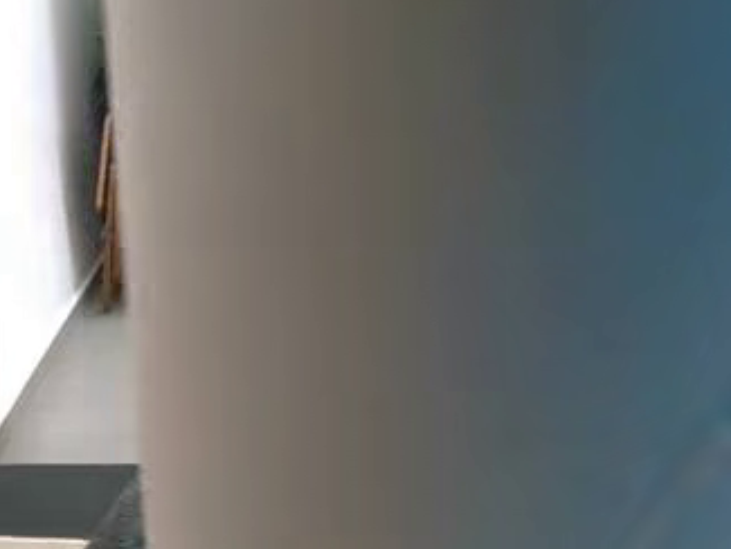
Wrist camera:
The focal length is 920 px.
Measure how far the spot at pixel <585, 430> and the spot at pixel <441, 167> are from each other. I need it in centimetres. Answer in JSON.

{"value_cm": 1.6}

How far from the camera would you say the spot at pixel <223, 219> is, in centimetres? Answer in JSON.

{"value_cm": 5.0}

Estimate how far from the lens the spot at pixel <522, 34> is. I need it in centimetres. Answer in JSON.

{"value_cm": 4.4}

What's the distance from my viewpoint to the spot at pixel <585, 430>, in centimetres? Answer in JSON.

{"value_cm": 4.9}

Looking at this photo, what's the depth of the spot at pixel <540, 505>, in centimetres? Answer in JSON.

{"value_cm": 5.0}

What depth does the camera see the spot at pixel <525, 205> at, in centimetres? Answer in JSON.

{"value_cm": 4.6}

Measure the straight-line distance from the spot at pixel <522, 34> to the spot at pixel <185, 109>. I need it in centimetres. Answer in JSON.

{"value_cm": 1.8}

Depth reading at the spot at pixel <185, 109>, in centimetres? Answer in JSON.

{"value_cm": 5.0}

